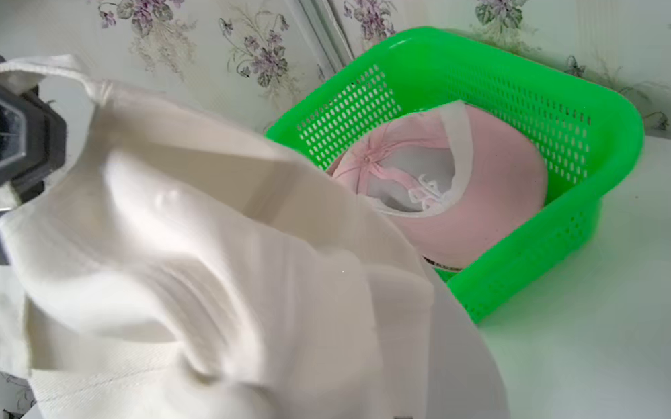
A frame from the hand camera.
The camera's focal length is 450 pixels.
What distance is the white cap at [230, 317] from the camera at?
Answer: ~9.4 centimeters
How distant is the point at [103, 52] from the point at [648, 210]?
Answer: ~64.8 centimeters
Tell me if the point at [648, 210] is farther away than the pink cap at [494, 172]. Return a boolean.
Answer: false
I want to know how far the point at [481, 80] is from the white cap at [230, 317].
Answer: ~45.2 centimeters
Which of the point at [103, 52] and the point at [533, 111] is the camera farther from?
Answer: the point at [103, 52]
